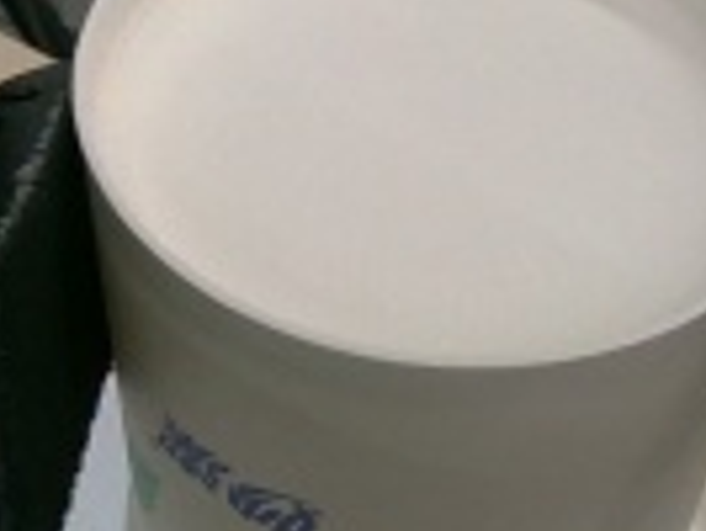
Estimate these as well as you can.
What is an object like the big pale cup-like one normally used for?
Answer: Holding drinks
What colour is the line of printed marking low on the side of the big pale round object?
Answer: Blue
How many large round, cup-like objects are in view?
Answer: One
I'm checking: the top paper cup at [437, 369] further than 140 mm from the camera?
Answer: no
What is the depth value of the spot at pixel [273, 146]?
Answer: Maybe 92 mm.
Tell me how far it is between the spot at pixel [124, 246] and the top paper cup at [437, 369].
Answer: 25 mm
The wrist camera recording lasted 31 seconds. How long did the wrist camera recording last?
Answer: 31 seconds
